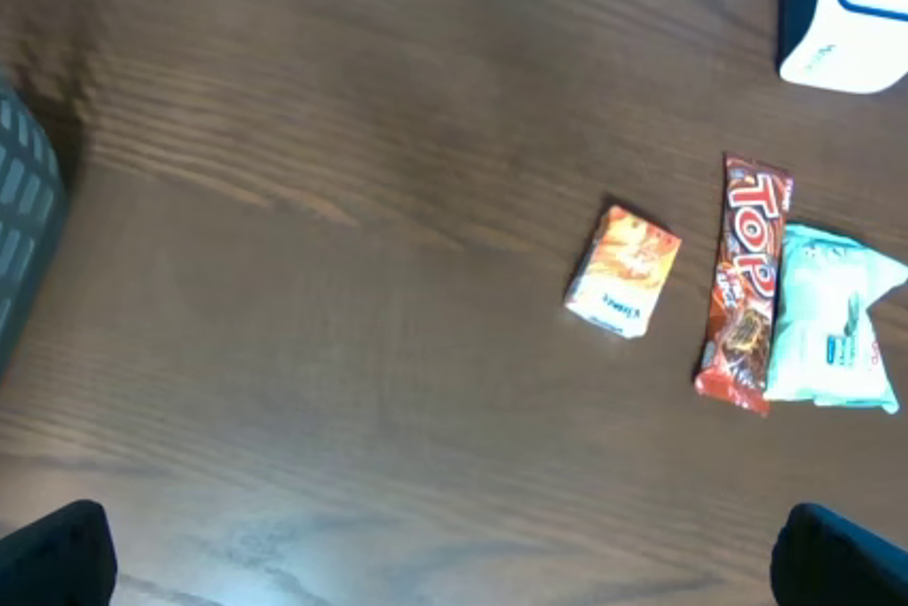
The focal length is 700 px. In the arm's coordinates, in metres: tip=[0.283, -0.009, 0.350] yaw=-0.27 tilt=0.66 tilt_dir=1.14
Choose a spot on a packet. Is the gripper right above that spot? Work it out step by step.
Packet: pixel (828, 370)
Going straight down, the gripper lands at: (370, 454)
Error right in the image ≈ 0.294 m
Error up in the image ≈ 0.054 m
Image right, in the arm's axes = (cos(yaw), sin(yaw)) = (cos(-0.27), sin(-0.27)) = (0.964, -0.267)
Image up, in the arm's axes = (-sin(yaw), cos(yaw)) = (0.267, 0.964)
Move = error right × image right + error up × image up = 0.294 × (0.964, -0.267) + 0.054 × (0.267, 0.964) = (0.298, -0.026) m
Target = tip + move = (0.283, -0.009) + (0.298, -0.026) = (0.581, -0.035) m
Length of the move = √(0.298² + (-0.026)²) = 0.299 m
Lined up (within 0.02 m)? 0.299 ≥ 0.02, so no
